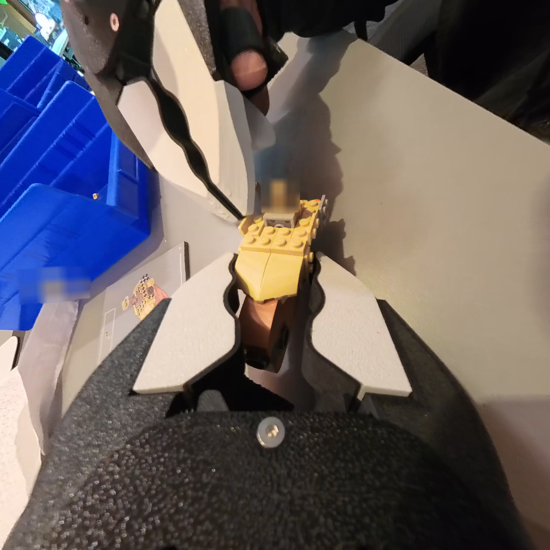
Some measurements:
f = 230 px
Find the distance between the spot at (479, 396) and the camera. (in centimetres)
Estimated at 10.0cm.
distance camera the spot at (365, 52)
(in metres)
0.203m.
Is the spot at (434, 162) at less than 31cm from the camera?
yes
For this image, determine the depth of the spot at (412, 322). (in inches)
The depth is 4.7in.
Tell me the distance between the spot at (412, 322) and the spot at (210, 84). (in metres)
It comes to 0.146m.
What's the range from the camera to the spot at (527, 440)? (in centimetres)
Approximately 8.9cm.
